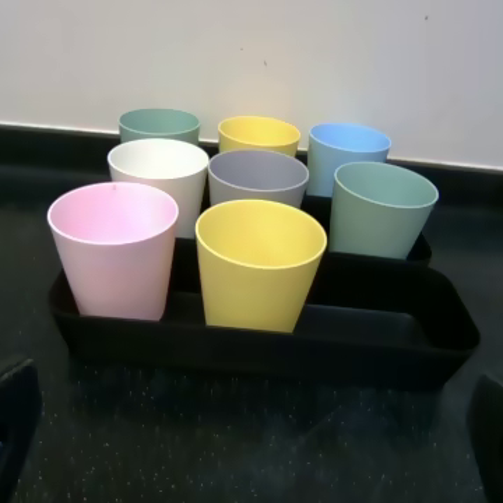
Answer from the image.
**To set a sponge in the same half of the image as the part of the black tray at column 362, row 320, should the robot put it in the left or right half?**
right

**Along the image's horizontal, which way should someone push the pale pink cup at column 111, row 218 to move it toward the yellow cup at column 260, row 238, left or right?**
right

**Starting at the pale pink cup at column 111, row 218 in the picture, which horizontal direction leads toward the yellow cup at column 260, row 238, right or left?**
right

